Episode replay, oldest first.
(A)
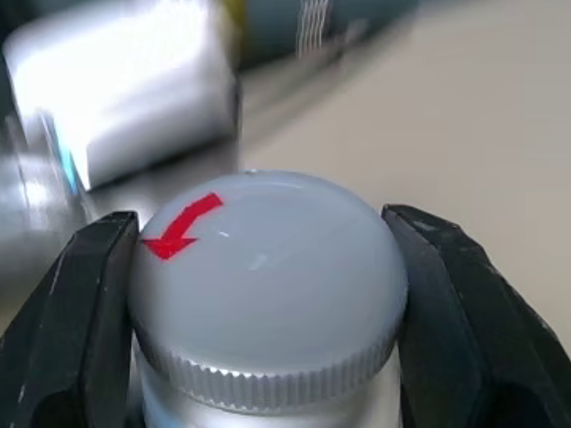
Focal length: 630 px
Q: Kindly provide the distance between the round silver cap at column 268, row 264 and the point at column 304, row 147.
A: 17 inches
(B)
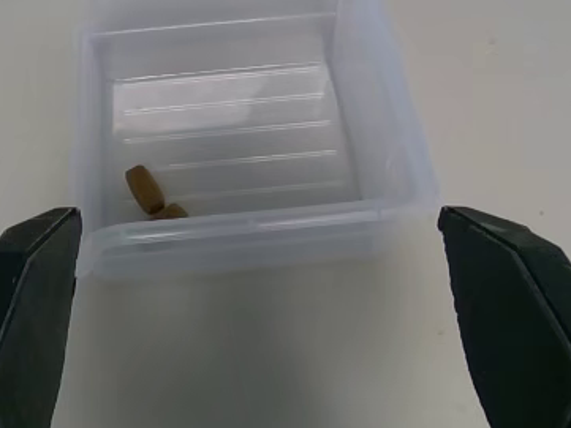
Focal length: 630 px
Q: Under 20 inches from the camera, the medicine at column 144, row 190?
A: yes
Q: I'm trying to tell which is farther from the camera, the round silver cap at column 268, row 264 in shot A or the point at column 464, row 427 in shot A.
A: the round silver cap at column 268, row 264 in shot A
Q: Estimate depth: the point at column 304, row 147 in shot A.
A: 21 inches
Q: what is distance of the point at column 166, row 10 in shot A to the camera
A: 5 inches
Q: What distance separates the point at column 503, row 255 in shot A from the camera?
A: 15 inches
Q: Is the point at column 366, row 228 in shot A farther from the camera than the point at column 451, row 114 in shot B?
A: no
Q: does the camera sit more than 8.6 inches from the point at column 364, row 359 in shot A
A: no
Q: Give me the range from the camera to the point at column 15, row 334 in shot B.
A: 3 inches
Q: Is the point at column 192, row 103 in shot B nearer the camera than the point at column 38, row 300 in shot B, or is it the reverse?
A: the point at column 38, row 300 in shot B
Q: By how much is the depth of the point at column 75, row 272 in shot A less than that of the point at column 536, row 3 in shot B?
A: 7 inches
